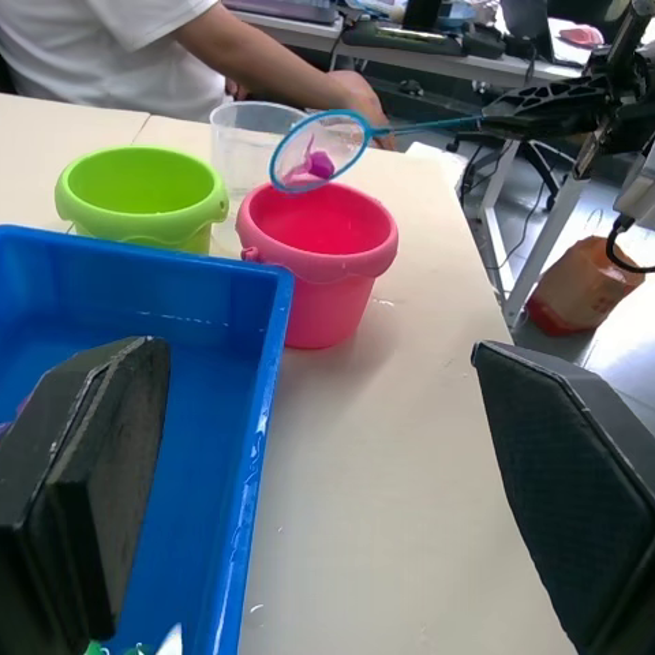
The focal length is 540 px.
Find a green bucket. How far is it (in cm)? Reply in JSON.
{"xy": [133, 194], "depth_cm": 42.9}
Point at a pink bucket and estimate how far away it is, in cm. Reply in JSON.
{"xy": [332, 235], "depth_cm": 43.4}
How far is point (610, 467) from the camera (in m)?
0.061
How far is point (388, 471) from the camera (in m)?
0.332
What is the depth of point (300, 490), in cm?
31.1
